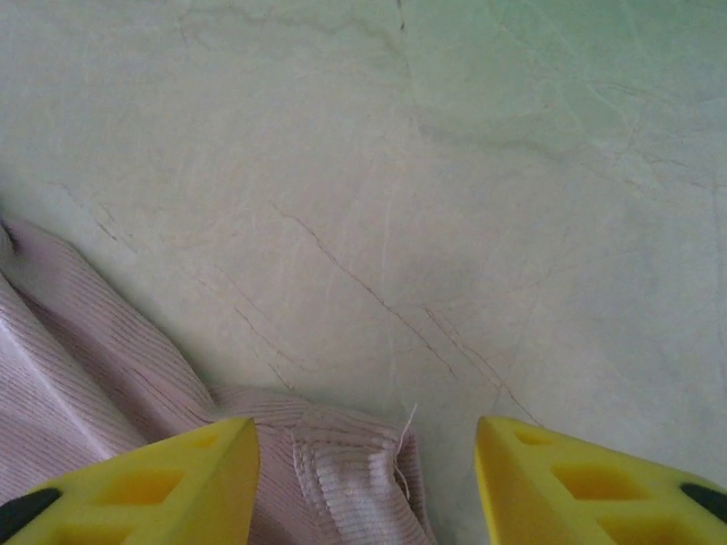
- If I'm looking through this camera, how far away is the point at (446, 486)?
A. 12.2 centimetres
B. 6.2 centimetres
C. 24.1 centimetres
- A
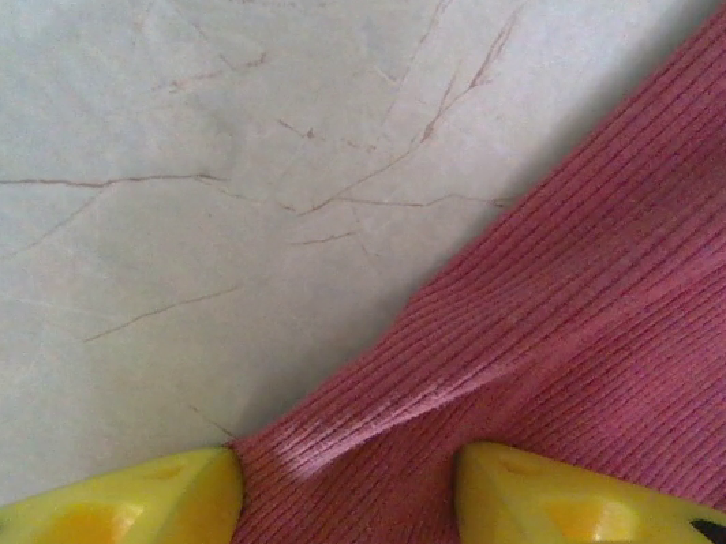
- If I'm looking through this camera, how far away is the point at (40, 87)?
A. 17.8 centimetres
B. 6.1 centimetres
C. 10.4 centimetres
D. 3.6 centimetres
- B
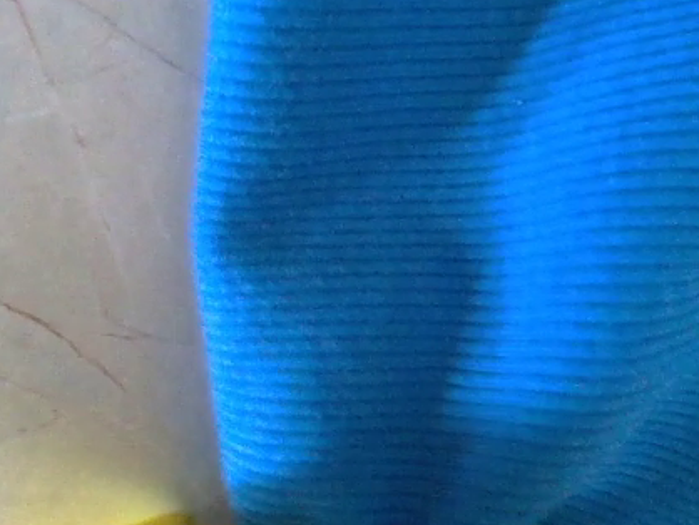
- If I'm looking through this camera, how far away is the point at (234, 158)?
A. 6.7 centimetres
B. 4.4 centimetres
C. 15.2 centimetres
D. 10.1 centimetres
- A
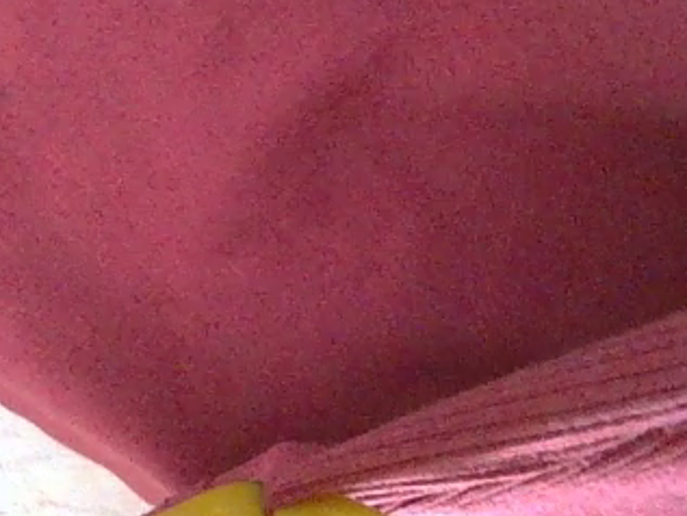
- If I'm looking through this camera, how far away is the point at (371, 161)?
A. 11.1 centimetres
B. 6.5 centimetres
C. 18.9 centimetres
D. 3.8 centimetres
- A
